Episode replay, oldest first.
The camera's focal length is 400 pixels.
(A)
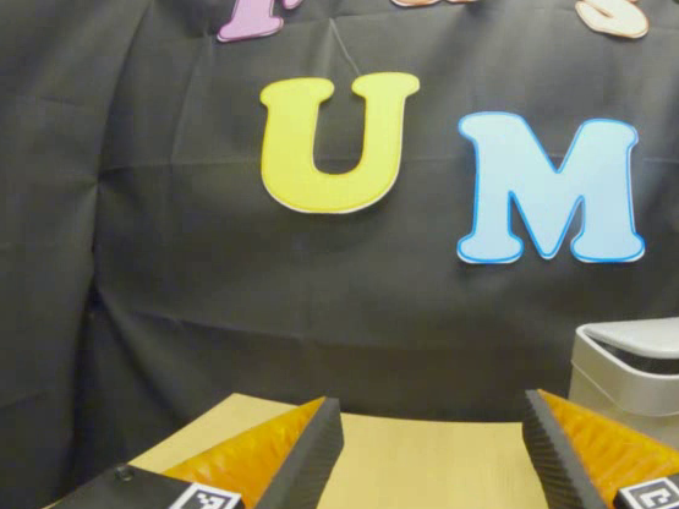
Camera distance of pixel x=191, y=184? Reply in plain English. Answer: Pixel x=191, y=184 sits 86.3cm from the camera.
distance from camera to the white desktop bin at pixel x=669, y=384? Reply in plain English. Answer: The white desktop bin at pixel x=669, y=384 sits 24.8cm from the camera.
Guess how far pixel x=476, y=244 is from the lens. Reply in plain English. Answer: The distance between the camera and pixel x=476, y=244 comes out to 70.4cm.
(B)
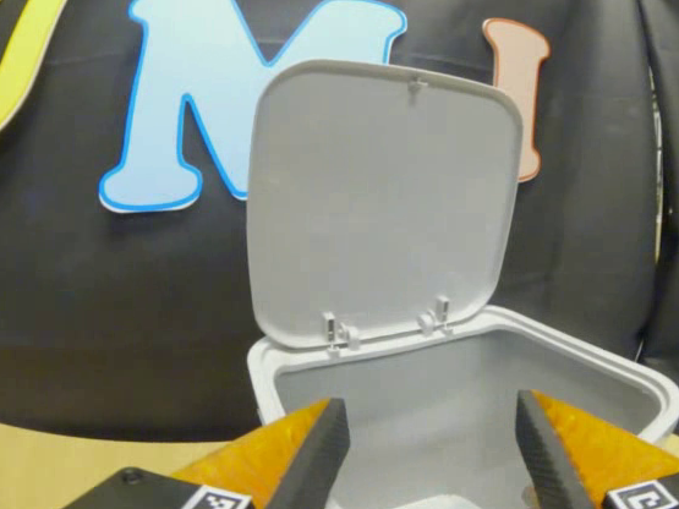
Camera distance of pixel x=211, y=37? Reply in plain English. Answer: Pixel x=211, y=37 lies at roughly 39.4cm from the camera.
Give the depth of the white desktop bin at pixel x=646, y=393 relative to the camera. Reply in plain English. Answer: The z-distance from the camera to the white desktop bin at pixel x=646, y=393 is 16.4cm.
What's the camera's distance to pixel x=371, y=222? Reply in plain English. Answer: The depth of pixel x=371, y=222 is 25.7cm.
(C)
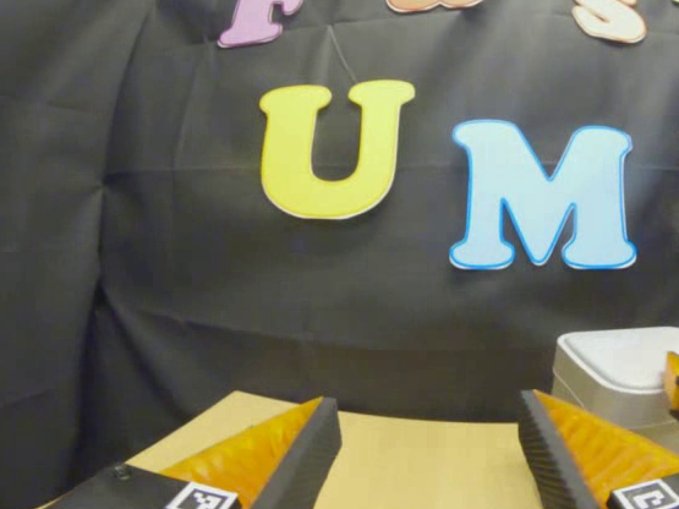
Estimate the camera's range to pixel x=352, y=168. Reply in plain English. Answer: In camera coordinates, pixel x=352, y=168 has a depth of 78.6cm.
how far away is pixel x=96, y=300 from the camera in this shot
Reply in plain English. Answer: Pixel x=96, y=300 has a depth from the camera of 95.7cm.
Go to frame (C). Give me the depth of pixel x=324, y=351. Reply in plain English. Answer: The camera is separated from pixel x=324, y=351 by 81.9cm.
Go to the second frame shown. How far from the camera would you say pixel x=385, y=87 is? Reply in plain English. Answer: Relative to the camera, pixel x=385, y=87 sits at a depth of 23.0cm.
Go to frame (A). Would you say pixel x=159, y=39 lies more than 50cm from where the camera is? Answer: Yes.
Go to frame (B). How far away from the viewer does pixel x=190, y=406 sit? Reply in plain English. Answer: Along the camera's viewing axis, pixel x=190, y=406 is 51.1cm out.
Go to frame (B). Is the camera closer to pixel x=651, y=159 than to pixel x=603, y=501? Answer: No.
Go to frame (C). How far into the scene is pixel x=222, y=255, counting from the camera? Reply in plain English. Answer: Relative to the camera, pixel x=222, y=255 sits at a depth of 86.6cm.
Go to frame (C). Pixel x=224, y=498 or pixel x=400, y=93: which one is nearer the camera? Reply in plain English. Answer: Of pixel x=224, y=498 and pixel x=400, y=93, the one in front from the camera's view is pixel x=224, y=498.
